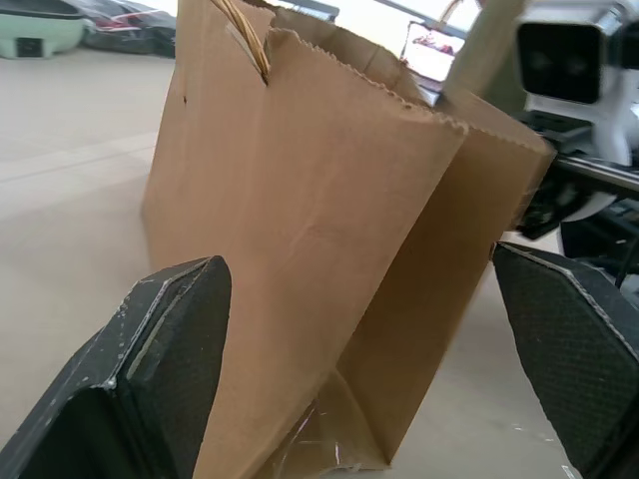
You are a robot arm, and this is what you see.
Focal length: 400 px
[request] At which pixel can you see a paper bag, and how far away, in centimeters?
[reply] x=329, y=248, 10.0 centimetres
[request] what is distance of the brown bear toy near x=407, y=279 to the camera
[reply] Can't see any brown bear toy.
